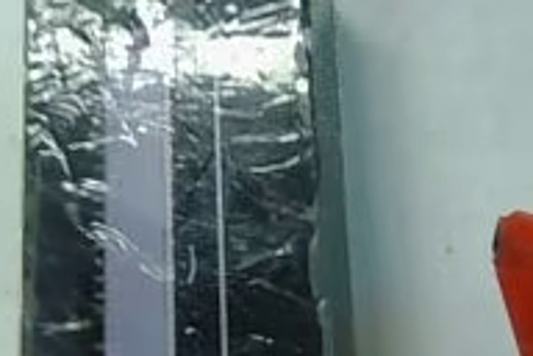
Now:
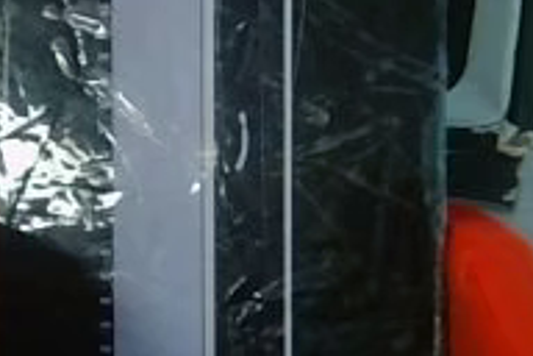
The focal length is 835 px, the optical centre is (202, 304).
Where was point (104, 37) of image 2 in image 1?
moved
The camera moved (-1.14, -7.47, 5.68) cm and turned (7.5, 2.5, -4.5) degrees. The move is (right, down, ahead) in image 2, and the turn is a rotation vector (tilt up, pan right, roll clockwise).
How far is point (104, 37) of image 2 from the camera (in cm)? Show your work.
Match in image 1: it moved, so can't triangulate
Depth: about 11.0 cm
